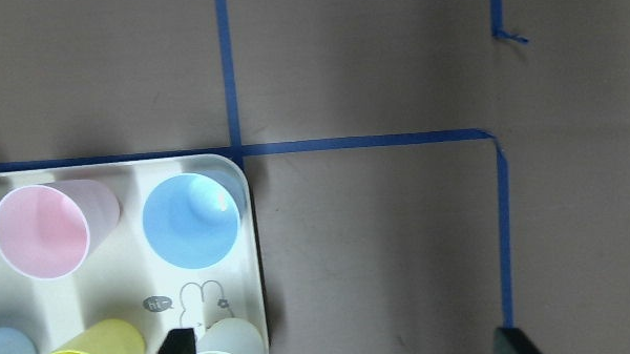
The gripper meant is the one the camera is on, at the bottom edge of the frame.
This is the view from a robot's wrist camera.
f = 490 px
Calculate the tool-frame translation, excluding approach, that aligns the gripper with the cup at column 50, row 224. left 24.6 cm, down 2.8 cm
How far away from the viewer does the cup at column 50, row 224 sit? about 43.2 cm
